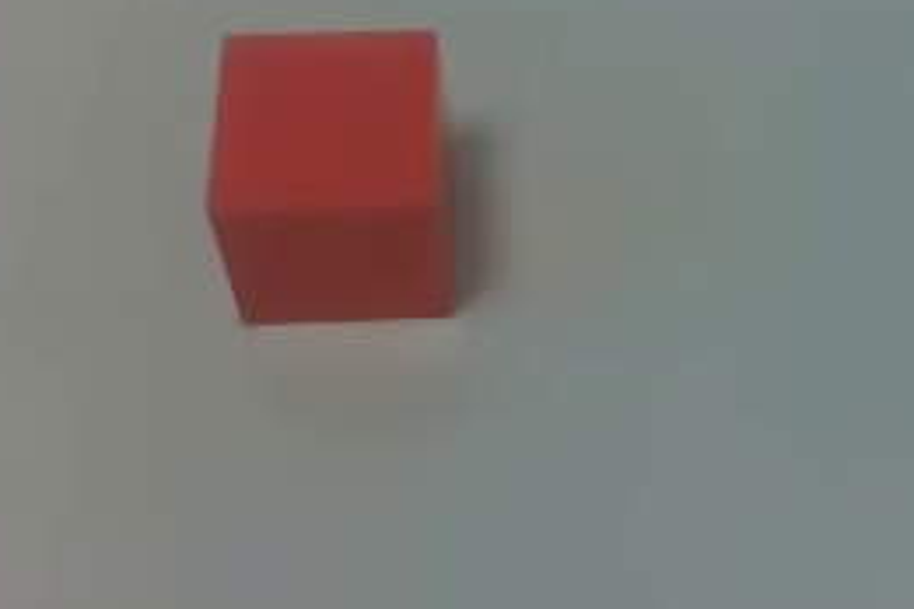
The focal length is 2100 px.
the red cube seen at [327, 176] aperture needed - 4.3 cm
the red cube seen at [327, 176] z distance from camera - 38.1 cm
